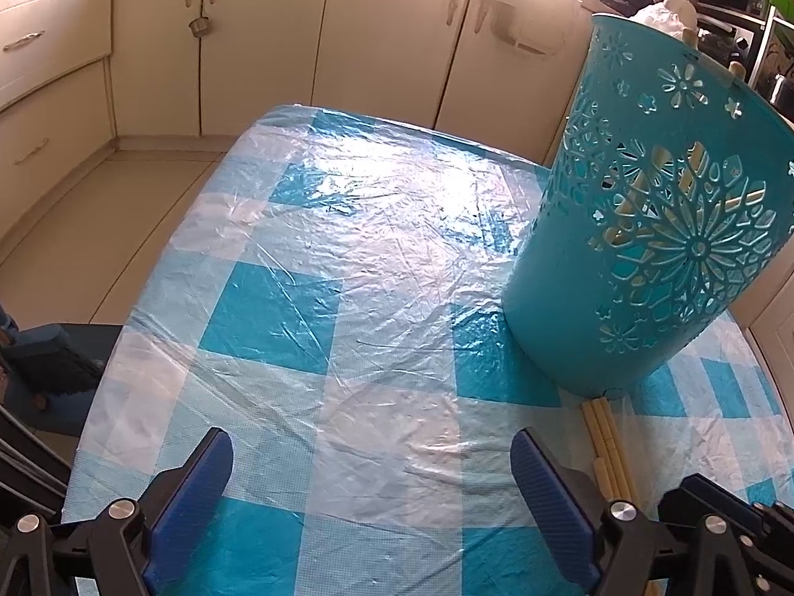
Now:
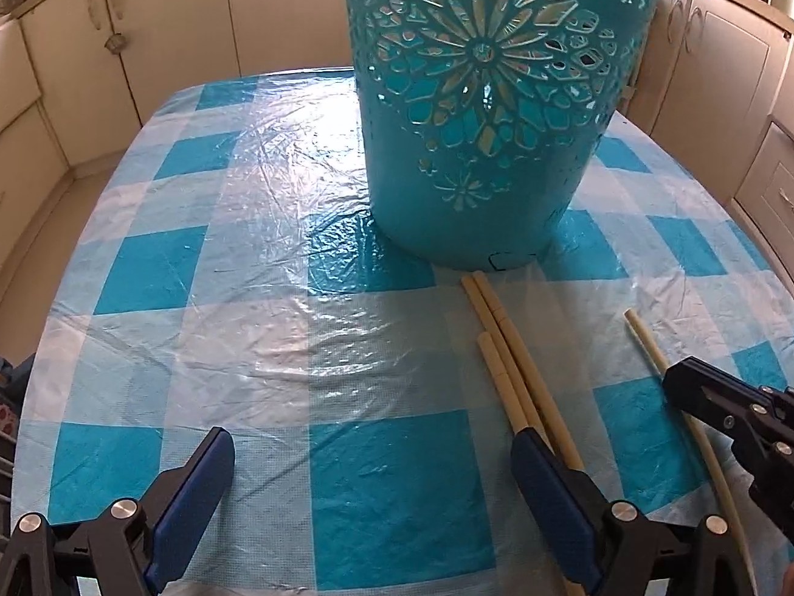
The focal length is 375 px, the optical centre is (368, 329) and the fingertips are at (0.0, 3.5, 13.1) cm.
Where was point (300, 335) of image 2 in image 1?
[452, 437]
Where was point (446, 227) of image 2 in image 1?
[586, 359]
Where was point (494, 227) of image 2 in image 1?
[621, 368]
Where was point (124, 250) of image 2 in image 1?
[237, 277]
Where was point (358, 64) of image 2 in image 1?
[579, 197]
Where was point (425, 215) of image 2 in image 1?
[572, 344]
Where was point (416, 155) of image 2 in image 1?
[599, 299]
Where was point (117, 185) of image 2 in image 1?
[221, 192]
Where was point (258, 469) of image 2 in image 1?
[414, 567]
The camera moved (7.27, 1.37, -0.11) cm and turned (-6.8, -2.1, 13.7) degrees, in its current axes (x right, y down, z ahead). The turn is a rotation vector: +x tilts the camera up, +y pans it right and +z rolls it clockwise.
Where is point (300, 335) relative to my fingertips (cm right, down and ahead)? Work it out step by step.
In image 1: (452, 437)
Lens distortion: small
Without the rotation = (452, 437) rotated by (6.8, 2.1, -13.7) degrees = (482, 367)
Disparity in x = 482 − 300 = 182 px
Pixels from centre = 482 − 368 = 114 px
Depth = (focal length × move right − pixels from centre × move ahead) ÷ disparity = (375 × 7.27 − 114 × (-0.11)) ÷ 182 = (2726.25 − (-12.54)) ÷ 182 = 2738.79 ÷ 182 = 15.0 cm
Right of the camera = (x − centre x) × depth ÷ focal length = (300 − 368) × 15.0 ÷ 375 = -2.7 cm
Down from the camera = (y − centre y) × depth ÷ focal length = (335 − 329) × 15.0 ÷ 375 = 0.2 cm
From the fingertips = (right, down, depth) − fingertips = (-2.7, 0.2, 15.0) − (0.0, 3.5, 13.1) = (-2.7, -3.3, 1.9) cm
Between the fingers? no
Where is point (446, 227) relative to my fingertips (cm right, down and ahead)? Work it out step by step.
In image 1: (586, 359)
Lens distortion: too large to triangulate
Estimated depth ≈ 14.7 cm
Right of the camera ≈ 3.2 cm
Down from the camera ≈ -4.2 cm
From the fingertips = (right, down, depth) − fingertips = (3.2, -4.2, 14.7) − (0.0, 3.5, 13.1) = (3.2, -7.7, 1.6) cm
Between the fingers? no
